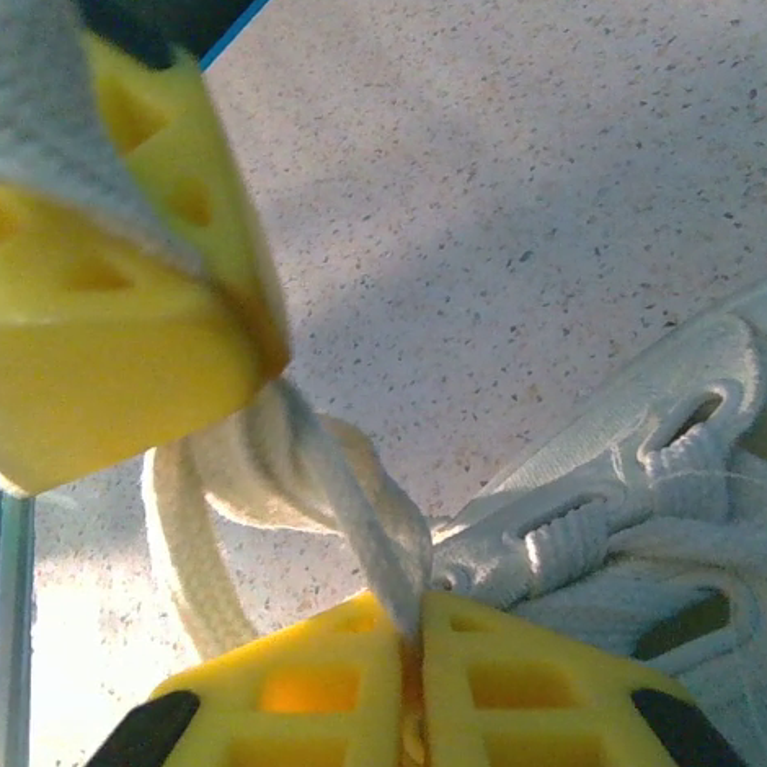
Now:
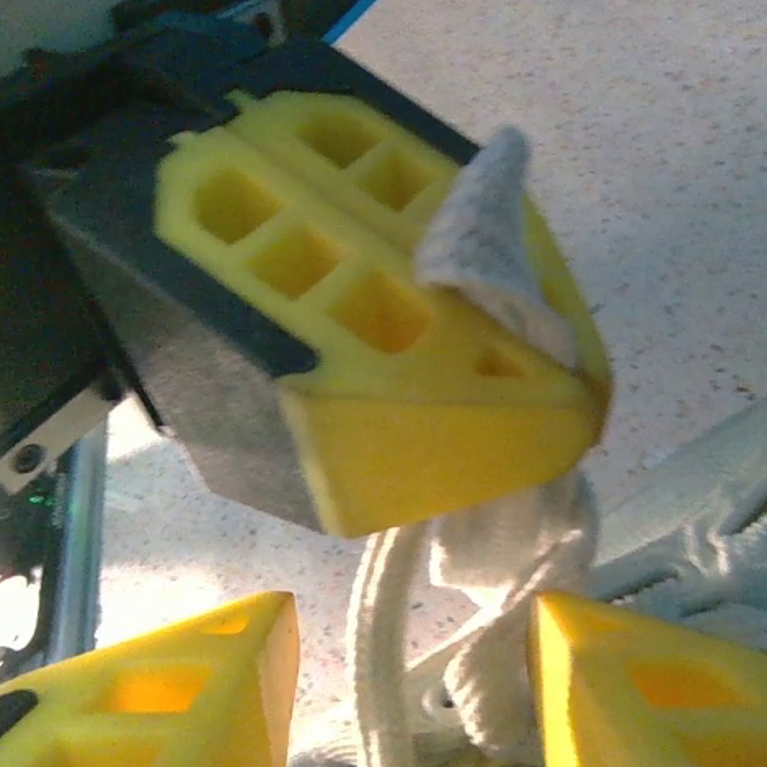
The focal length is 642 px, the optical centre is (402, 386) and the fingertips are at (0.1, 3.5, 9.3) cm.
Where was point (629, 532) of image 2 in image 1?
[559, 462]
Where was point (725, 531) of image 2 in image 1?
[652, 447]
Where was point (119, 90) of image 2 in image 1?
out of view
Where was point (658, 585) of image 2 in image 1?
[585, 506]
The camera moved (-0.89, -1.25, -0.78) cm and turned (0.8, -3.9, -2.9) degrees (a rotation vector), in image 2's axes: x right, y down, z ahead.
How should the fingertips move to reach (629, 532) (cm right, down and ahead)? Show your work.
In image 1: (559, 462)
Lens distortion: small
With the camera's turn undone = (559, 462) rotated by (-0.8, 3.9, 2.9) degrees = (602, 482)
Shift in y = 482 - 532 = -50 px
Pixels from centre = 482 - 386 = 96 px
Depth = (focal length * move down - pixels from centre * move ahead) / shift = (642 * (-1.25) - 96 * (-0.78)) / (-50) = (-802.5 - (-74.88)) / (-50) = -727.62 / (-50) = 14.6 cm
Right of the camera = (x - centre x) * depth / focal length = (629 - 402) * 14.6 / 642 = 5.2 cm
Down from the camera = (y - centre y) * depth / focal length = (532 - 386) * 14.6 / 642 = 3.3 cm
Offset = (right, down, depth) - fingertips = (5.2, 3.3, 14.6) - (0.1, 3.5, 9.3) = (5.1, -0.2, 5.3) cm
If I closed now, would that point be between the fingertips? no
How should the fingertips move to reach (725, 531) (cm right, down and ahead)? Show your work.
In image 1: (652, 447)
Lens distortion: small
With the camera's turn undone = (652, 447) rotated by (-0.8, 3.9, 2.9) degrees = (700, 472)
Shift in y = 472 - 531 = -59 px
Pixels from centre = 472 - 386 = 86 px
Depth = (focal length * move down - pixels from centre * move ahead) / shift = (642 * (-1.25) - 86 * (-0.78)) / (-59) = (-802.5 - (-67.08)) / (-59) = -735.42 / (-59) = 12.5 cm
Right of the camera = (x - centre x) * depth / focal length = (725 - 402) * 12.5 / 642 = 6.3 cm
Down from the camera = (y - centre y) * depth / focal length = (531 - 386) * 12.5 / 642 = 2.8 cm
Offset = (right, down, depth) - fingertips = (6.3, 2.8, 12.5) - (0.1, 3.5, 9.3) = (6.2, -0.7, 3.2) cm
If I closed now, would that point be between the fingertips? no
